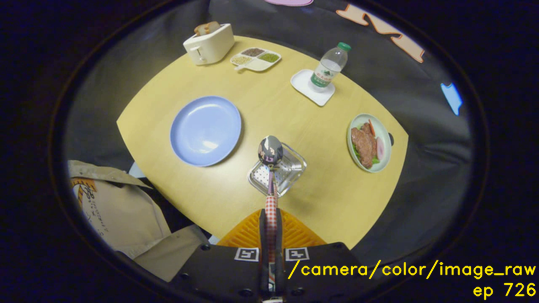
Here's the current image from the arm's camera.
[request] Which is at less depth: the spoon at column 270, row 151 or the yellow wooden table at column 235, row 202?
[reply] Of the two, the spoon at column 270, row 151 and the yellow wooden table at column 235, row 202, the one nearest the camera is the spoon.
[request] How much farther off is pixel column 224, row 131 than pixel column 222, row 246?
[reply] The distance from the camera to pixel column 224, row 131 exceeds that to pixel column 222, row 246 by 28.1 centimetres.
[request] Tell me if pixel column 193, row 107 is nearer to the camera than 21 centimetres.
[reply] No
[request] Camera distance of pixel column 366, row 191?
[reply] The camera depth at pixel column 366, row 191 is 34.9 centimetres.
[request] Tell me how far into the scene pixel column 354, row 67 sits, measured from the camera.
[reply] By my estimate, pixel column 354, row 67 is 36.9 centimetres from the camera.
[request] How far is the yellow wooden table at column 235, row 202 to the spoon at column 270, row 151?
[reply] A straight line from the yellow wooden table at column 235, row 202 to the spoon at column 270, row 151 would be 21.4 centimetres long.
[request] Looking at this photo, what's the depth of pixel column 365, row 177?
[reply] The distance from the camera to pixel column 365, row 177 is 35.3 centimetres.
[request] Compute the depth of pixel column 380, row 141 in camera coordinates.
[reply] The distance from the camera to pixel column 380, row 141 is 33.9 centimetres.
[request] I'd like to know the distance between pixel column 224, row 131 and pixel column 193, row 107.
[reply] A straight line from pixel column 224, row 131 to pixel column 193, row 107 would be 13.8 centimetres long.
